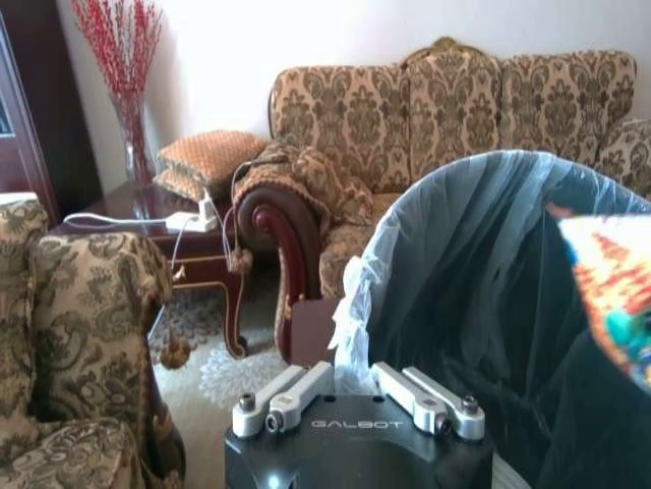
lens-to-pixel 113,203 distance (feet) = 5.6
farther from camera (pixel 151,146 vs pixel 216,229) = pixel 151,146
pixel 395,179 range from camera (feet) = 6.0
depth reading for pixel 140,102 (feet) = 6.0
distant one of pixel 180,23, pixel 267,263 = pixel 180,23
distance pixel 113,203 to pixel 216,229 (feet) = 2.5
